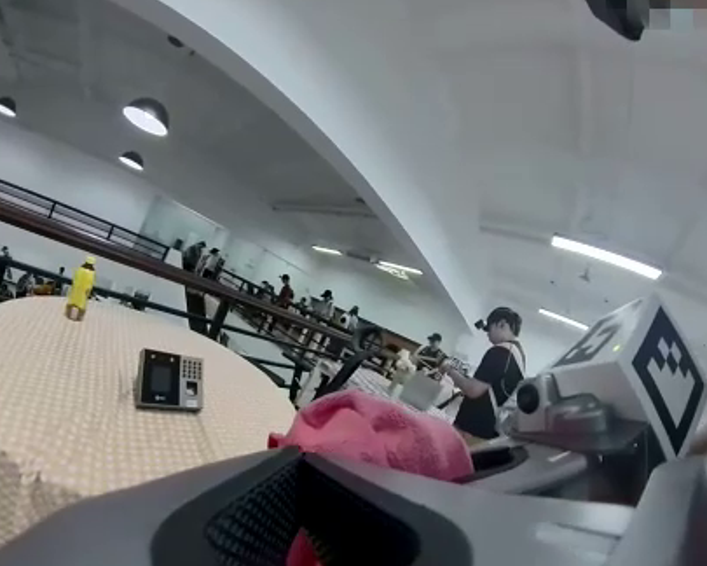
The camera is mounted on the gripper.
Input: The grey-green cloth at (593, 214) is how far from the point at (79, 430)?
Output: I can't tell, because I don't see any grey-green cloth.
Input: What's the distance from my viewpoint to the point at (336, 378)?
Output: approximately 4.4 feet
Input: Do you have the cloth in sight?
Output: yes
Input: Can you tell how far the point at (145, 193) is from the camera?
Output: approximately 19.0 feet
